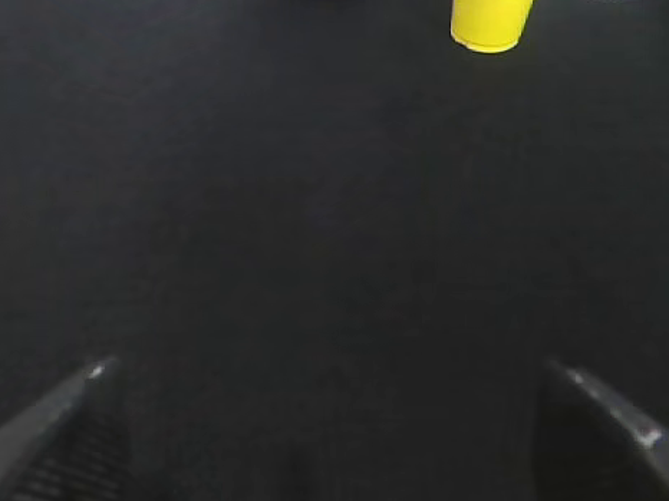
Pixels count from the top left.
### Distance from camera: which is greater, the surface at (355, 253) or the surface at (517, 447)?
the surface at (355, 253)

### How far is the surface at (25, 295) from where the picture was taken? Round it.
34 cm

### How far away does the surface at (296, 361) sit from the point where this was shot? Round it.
32 cm

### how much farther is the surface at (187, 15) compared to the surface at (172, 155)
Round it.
9 cm

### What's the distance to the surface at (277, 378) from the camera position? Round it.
31 cm

